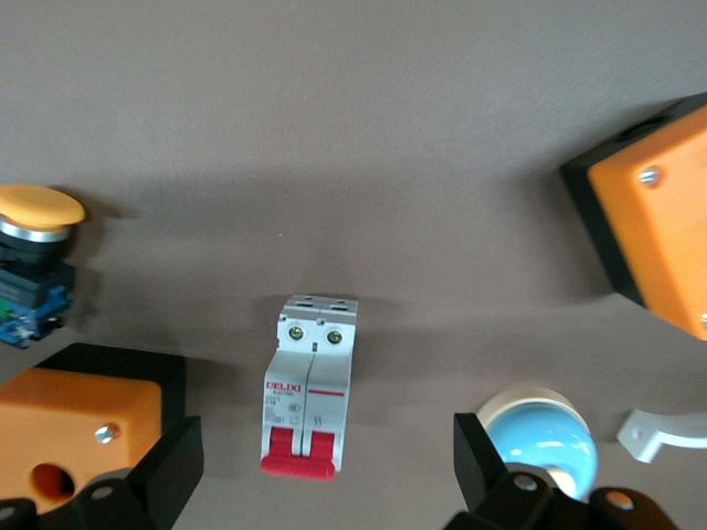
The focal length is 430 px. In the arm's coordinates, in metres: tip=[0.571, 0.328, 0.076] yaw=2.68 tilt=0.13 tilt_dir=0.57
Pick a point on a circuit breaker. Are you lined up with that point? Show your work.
Circuit breaker: at (310, 385)
Going straight down, the gripper lands at: (332, 400)
Gap right in the image ≈ -0.009 m
Gap up in the image ≈ 0.007 m
Image right, in the arm's axes = (cos(yaw), sin(yaw)) = (cos(2.68), sin(2.68)) = (-0.895, 0.445)
Image up, in the arm's axes = (-sin(yaw), cos(yaw)) = (-0.445, -0.895)
Move = gap right · image right + gap up · image up = -0.009 · (-0.895, 0.445) + 0.007 · (-0.445, -0.895) = (0.005, -0.010) m
Target = tip + move = (0.571, 0.328) + (0.005, -0.010) = (0.576, 0.318) m
Distance to move = √(0.005² + (-0.010)²) = 0.011 m
Lined up (within 0.02 m)? 0.011 < 0.02, so yes
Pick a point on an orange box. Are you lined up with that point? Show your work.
Orange box: at (78, 425)
Going straight down, the gripper lands at: (332, 400)
Gap right in the image ≈ -0.113 m
Gap up in the image ≈ -0.015 m
Image right, in the arm's axes = (cos(yaw), sin(yaw)) = (cos(2.68), sin(2.68)) = (-0.895, 0.445)
Image up, in the arm's axes = (-sin(yaw), cos(yaw)) = (-0.445, -0.895)
Move = gap right · image right + gap up · image up = -0.113 · (-0.895, 0.445) + (-0.015) · (-0.445, -0.895) = (0.108, -0.037) m
Target = tip + move = (0.571, 0.328) + (0.108, -0.037) = (0.679, 0.291) m
Distance to move = √(0.108² + (-0.037)²) = 0.114 m
Lined up (within 0.02 m)? 0.114 ≥ 0.02, so no
